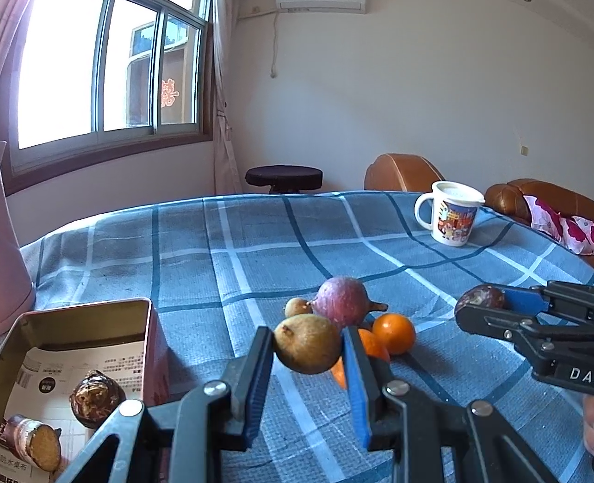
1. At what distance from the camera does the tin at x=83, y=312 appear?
roughly 18.4 cm
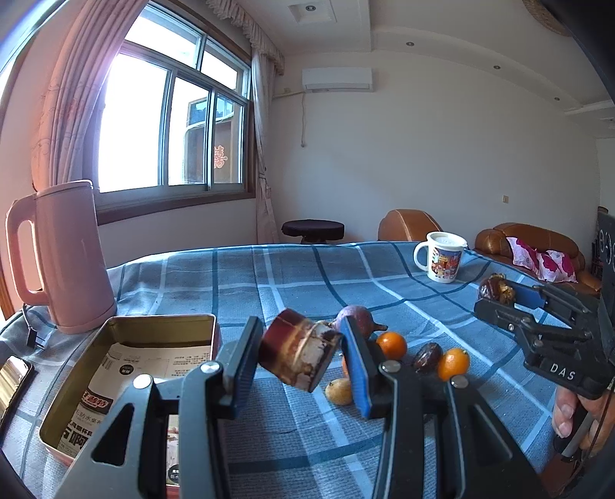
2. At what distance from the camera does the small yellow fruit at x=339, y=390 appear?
roughly 18.1 cm
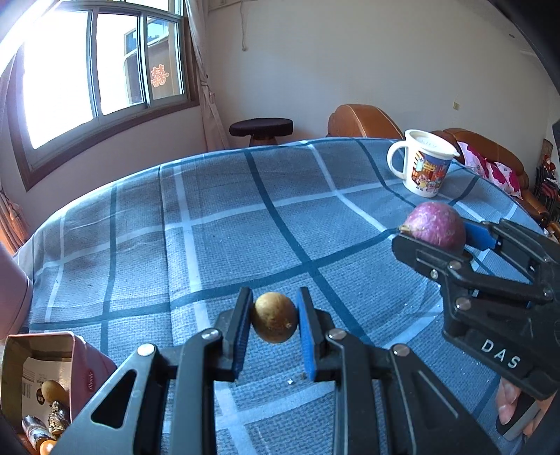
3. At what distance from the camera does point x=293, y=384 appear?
roughly 11.4 cm
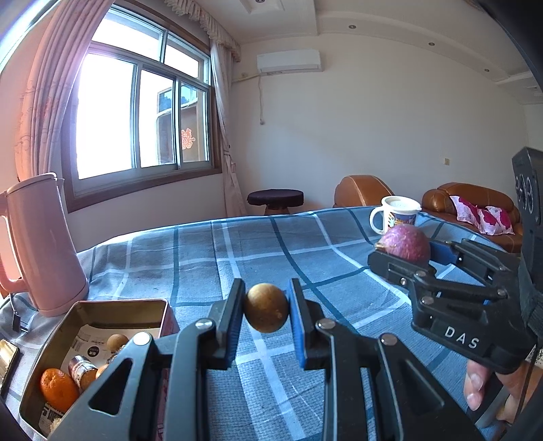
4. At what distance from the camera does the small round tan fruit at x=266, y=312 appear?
roughly 10.0 cm
